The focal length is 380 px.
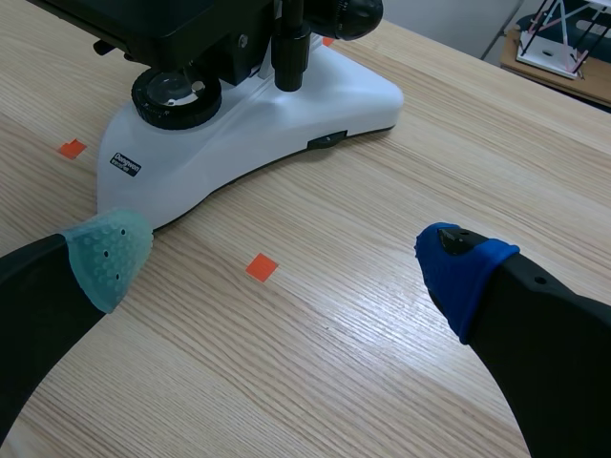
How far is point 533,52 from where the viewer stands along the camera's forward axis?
98.8 cm

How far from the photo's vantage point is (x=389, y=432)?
0.828 feet

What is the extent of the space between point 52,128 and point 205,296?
235mm

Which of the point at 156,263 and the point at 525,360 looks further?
the point at 156,263

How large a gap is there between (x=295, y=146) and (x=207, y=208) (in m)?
0.10

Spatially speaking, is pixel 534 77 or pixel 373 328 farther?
pixel 534 77

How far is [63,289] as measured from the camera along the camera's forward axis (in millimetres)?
87

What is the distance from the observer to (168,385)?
25.4cm

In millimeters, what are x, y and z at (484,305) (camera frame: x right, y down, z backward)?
(43, 20, -92)

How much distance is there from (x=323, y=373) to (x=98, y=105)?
1.112ft

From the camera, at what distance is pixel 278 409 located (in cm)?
25.3

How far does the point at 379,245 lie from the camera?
32.5 cm

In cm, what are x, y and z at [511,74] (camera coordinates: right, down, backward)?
(25.1, -19.2, -46.5)

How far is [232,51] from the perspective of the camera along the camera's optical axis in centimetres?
24.8

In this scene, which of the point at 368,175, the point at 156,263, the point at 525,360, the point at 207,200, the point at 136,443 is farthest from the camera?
the point at 368,175

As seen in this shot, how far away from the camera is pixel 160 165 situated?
0.27 meters

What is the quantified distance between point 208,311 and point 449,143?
0.961 ft

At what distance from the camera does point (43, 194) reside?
31.9 centimetres

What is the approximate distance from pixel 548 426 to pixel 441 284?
41 mm

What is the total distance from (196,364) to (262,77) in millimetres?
226

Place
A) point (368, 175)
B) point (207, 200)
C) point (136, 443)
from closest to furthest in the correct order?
point (136, 443) < point (207, 200) < point (368, 175)

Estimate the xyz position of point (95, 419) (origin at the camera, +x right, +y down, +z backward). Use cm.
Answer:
(-14.0, 12.5, -24.0)

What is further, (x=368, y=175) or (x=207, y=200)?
(x=368, y=175)
